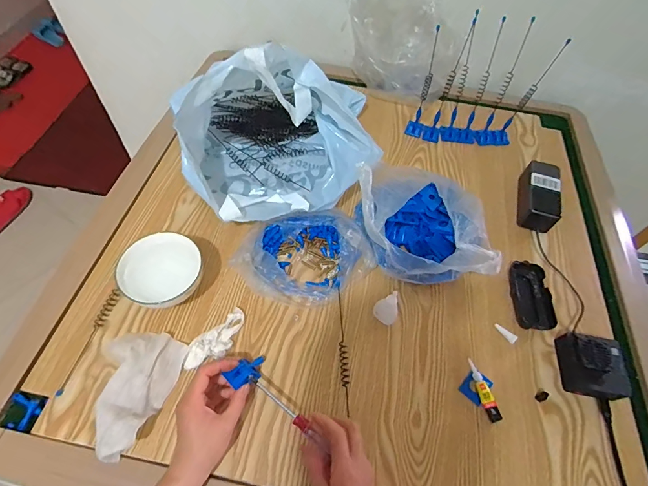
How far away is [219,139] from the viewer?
0.699m

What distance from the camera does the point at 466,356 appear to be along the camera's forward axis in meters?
0.518

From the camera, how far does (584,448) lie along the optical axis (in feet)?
1.524

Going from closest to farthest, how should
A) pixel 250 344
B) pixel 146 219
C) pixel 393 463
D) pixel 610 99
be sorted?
pixel 393 463 → pixel 250 344 → pixel 146 219 → pixel 610 99

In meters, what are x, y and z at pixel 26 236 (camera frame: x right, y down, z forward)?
(-1.313, -0.030, 1.598)

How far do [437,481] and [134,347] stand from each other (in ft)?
1.401

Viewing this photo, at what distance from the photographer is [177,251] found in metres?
0.514

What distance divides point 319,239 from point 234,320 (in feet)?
0.614

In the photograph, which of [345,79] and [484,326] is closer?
[484,326]

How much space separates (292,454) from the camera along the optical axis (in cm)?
44.7

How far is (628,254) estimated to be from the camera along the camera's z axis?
26.49 inches

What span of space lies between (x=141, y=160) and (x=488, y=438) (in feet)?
2.409

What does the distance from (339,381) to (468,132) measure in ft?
1.918

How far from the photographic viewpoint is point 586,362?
1.584 ft

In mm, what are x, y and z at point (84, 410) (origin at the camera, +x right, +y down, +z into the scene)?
(-304, 212, 461)

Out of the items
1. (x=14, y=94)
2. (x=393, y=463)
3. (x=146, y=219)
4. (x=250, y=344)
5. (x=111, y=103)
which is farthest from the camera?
(x=14, y=94)

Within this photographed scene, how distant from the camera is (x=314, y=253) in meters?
0.594

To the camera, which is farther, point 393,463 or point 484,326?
point 484,326

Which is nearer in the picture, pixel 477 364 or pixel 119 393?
pixel 119 393

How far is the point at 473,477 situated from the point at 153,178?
0.689m

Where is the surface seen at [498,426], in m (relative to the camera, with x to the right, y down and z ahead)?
(0.227, 0.239, 0.470)

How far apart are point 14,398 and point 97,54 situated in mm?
1013

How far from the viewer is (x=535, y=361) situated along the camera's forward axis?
52.4 centimetres
